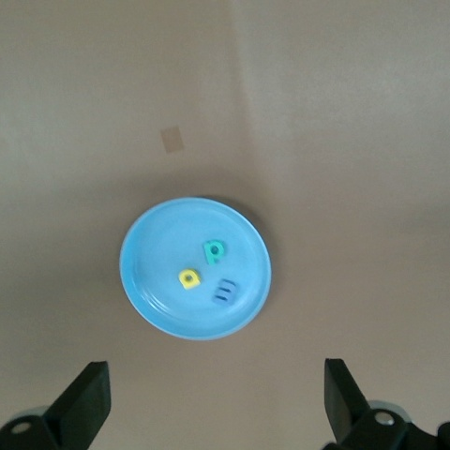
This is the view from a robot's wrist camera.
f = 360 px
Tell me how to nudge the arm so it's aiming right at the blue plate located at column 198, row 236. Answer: Left 4.8 cm; up 2.4 cm.
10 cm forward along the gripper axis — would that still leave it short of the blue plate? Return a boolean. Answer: True
